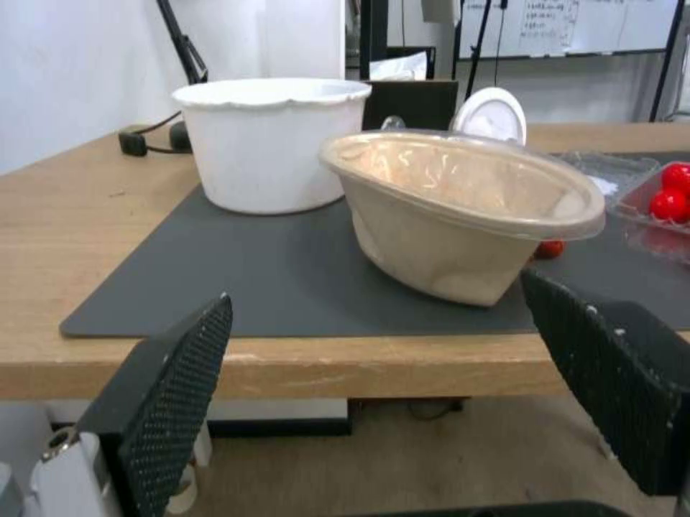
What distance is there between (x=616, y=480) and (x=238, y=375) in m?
1.285

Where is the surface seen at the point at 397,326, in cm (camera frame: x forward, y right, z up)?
(23.4, 3.5, -3.2)

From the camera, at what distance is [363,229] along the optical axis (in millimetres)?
266

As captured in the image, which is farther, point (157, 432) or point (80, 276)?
point (80, 276)

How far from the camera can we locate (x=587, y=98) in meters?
2.558

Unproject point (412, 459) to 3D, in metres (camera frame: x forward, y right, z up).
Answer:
(1.078, 0.211, -0.457)

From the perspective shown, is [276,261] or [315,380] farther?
[276,261]

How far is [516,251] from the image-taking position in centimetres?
20.7

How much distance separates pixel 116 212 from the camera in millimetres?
404

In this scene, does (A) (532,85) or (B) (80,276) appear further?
(A) (532,85)

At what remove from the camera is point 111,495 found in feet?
0.215

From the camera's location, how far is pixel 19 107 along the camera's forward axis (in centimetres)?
79.8

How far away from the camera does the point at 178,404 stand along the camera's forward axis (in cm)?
8.6

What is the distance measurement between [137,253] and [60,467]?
30.1 cm

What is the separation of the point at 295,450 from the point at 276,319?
95.2cm

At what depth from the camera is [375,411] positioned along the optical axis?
1210 millimetres

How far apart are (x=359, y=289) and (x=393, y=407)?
3.414 feet
